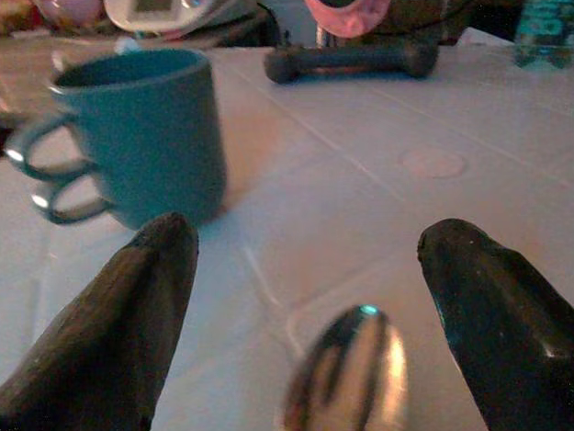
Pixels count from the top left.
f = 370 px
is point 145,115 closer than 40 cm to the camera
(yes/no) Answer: Yes
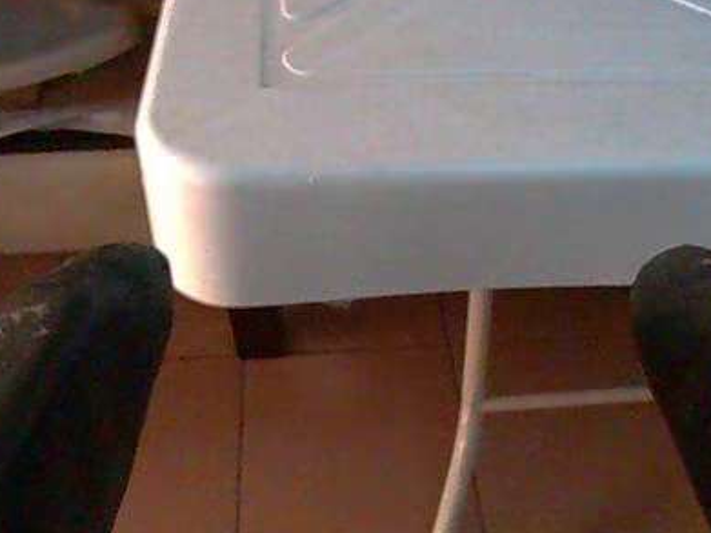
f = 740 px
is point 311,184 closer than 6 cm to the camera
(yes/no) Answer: No
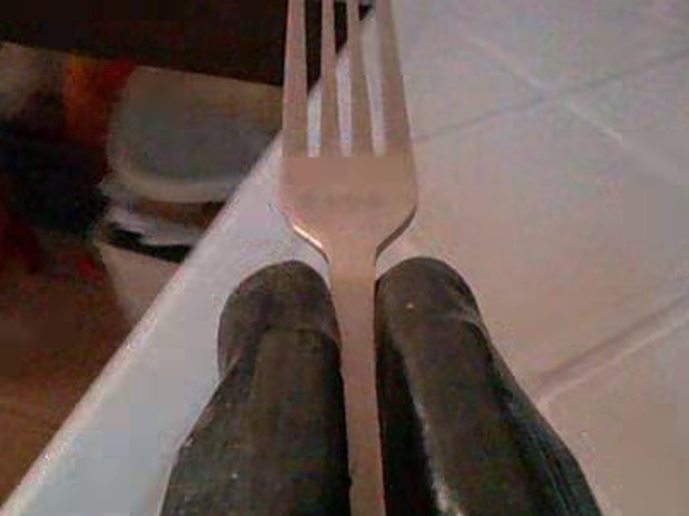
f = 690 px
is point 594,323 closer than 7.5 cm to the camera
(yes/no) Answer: No
